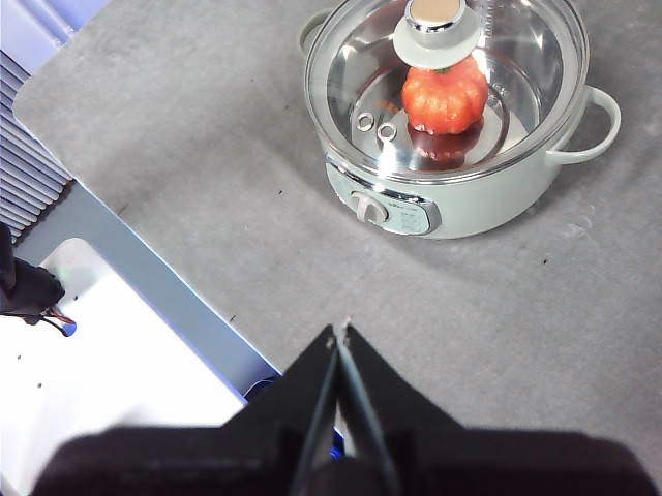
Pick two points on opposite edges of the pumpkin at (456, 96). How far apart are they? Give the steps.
True size ≈ 7.9 cm
Opposite edges: (404, 106), (487, 91)
Apparent size = √((487 − 404)² + (106 − 91)²) = 84 px
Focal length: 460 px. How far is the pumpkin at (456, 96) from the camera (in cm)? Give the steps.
Depth = focal length × true size / apparent size = 460 × 7.9 / 84 = 43.3 cm
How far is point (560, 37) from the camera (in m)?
0.397
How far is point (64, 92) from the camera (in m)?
0.696
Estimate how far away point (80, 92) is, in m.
0.689
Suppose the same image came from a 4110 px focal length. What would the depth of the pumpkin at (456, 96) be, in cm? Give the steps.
Depth = focal length × true size / apparent size = 4110 × 7.9 / 84 = 386.5 cm
